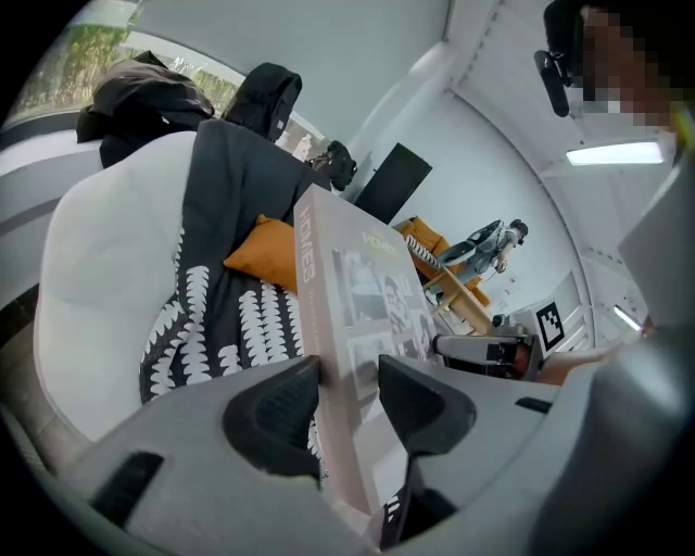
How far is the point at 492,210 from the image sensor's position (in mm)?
1974

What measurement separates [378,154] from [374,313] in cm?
209.0

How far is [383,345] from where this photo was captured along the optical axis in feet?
0.36

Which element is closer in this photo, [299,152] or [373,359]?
[373,359]

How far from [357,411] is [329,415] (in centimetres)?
1.9

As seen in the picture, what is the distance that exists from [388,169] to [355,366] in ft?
5.62

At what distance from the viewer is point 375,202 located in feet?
5.09

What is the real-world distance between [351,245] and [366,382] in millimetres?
98

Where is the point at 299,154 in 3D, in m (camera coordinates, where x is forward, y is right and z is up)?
(1.454, -0.506, 1.281)

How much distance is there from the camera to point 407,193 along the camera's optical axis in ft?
4.74

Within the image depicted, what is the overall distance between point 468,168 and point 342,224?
3041 mm

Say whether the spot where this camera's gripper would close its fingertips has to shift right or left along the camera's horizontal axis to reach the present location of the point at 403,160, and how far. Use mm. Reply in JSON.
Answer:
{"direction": "right", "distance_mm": 520}

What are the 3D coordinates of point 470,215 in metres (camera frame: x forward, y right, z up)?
(2.118, 1.934, 0.949)

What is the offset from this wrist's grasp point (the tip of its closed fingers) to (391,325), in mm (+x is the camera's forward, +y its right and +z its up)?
(12, 26, 15)

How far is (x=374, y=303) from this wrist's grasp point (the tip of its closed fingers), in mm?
36

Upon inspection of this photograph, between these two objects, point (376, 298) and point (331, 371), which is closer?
point (331, 371)

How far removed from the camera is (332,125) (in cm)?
140.6

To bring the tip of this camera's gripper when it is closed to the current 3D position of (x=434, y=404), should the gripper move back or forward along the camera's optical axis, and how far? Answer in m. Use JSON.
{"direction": "back", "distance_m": 0.060}

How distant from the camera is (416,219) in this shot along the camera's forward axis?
2210 mm

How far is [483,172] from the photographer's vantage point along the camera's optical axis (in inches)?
72.18

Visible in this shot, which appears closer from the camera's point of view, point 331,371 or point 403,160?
point 331,371

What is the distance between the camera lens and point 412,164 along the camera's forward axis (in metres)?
1.30

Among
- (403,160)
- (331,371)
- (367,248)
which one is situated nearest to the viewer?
(331,371)

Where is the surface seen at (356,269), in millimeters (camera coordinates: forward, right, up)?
(119, 7, 4)

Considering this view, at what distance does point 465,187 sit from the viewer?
201.3cm

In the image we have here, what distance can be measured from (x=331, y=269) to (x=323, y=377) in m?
0.07

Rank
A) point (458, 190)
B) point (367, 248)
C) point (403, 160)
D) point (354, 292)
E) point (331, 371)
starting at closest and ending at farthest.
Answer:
point (331, 371) < point (354, 292) < point (367, 248) < point (403, 160) < point (458, 190)
